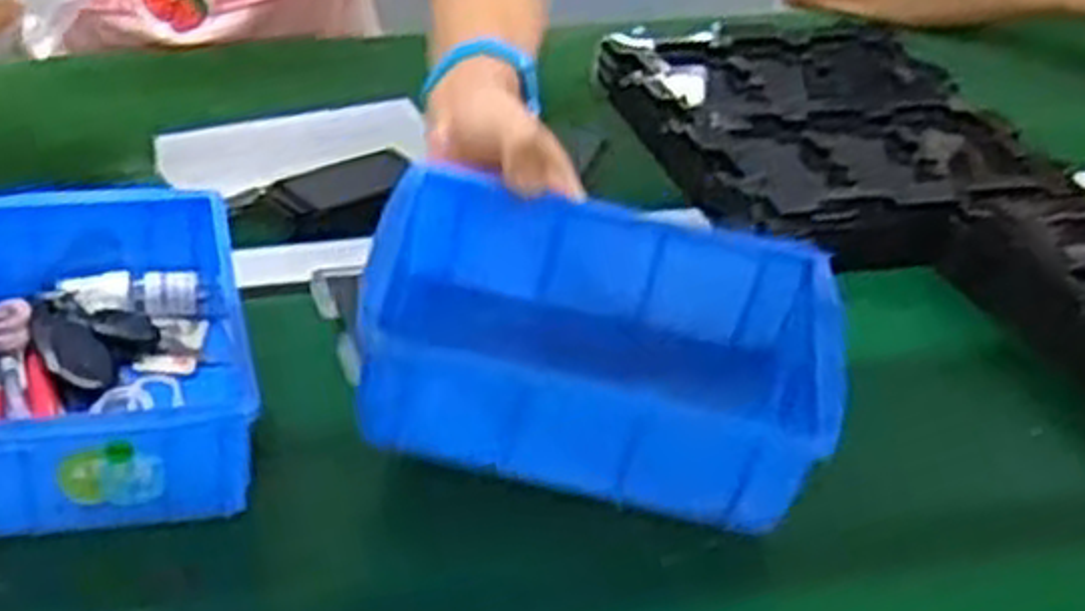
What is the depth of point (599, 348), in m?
0.61
